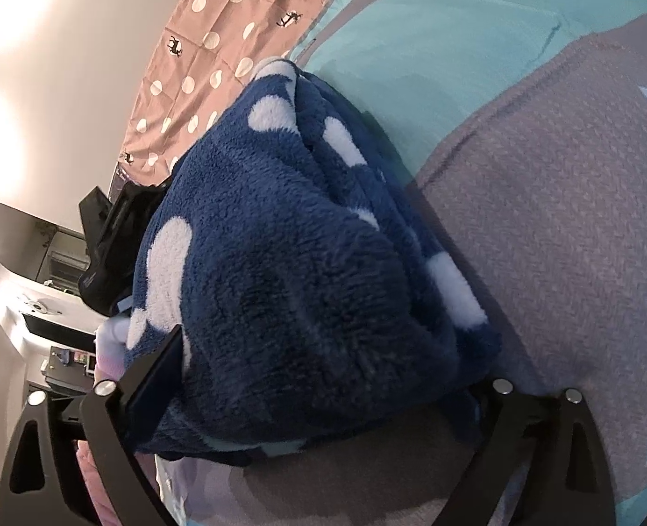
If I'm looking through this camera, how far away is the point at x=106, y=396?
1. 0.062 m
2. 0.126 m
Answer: 1
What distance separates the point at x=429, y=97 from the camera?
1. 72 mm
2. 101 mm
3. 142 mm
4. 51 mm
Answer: 3
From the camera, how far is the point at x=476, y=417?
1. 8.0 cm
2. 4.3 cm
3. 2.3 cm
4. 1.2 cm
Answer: 1
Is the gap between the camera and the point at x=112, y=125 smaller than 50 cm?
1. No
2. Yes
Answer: 1
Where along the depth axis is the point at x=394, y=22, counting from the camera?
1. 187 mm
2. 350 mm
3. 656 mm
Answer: 1
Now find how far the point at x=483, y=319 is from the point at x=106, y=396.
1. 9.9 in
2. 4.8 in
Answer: 2
